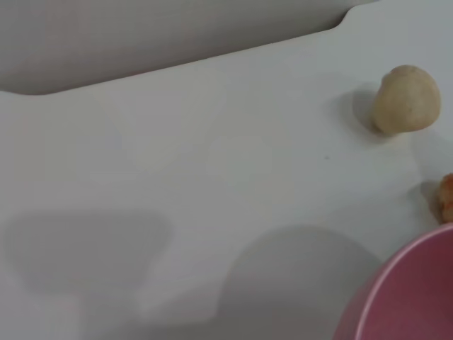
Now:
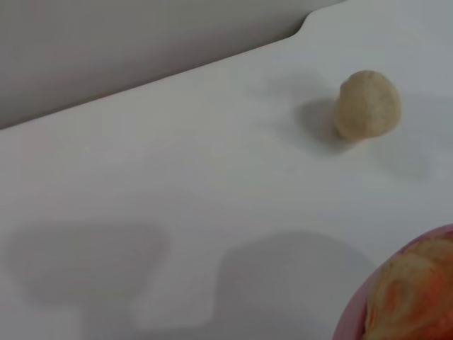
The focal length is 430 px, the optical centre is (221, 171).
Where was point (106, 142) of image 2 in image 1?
[149, 117]
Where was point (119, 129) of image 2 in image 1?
[162, 107]
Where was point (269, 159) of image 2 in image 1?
[305, 146]
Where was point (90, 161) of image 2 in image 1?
[133, 135]
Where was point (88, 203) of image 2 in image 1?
[131, 174]
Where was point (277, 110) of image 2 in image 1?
[316, 99]
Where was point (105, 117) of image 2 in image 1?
[149, 94]
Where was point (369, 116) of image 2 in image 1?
[409, 110]
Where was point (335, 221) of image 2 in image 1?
[368, 211]
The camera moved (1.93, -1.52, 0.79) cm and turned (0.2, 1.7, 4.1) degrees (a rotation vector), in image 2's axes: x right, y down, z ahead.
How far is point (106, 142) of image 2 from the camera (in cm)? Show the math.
Match in image 1: (149, 117)
Lens distortion: small
Corrected for the turn = (149, 117) rotated by (-0.2, -1.7, -4.1) degrees = (132, 124)
Shift in x = 132 − 106 = 26 px
Pixels from centre = 132 − 221 = -89 px
Depth = (focal length × move right − pixels from centre × move ahead) ÷ shift = (430 × 1.93 − (-89) × 0.79) ÷ 26 = (829.9 − (-70.31)) ÷ 26 = 900.21 ÷ 26 = 34.6 cm
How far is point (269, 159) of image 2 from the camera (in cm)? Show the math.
Match in image 1: (305, 146)
Lens distortion: small
Corrected for the turn = (305, 146) rotated by (-0.2, -1.7, -4.1) degrees = (290, 142)
Shift in x = 290 − 269 = 21 px
Pixels from centre = 290 − 221 = 69 px
Depth = (focal length × move right − pixels from centre × move ahead) ÷ shift = (430 × 1.93 − 69 × 0.79) ÷ 21 = (829.9 − 54.51) ÷ 21 = 775.39 ÷ 21 = 36.9 cm
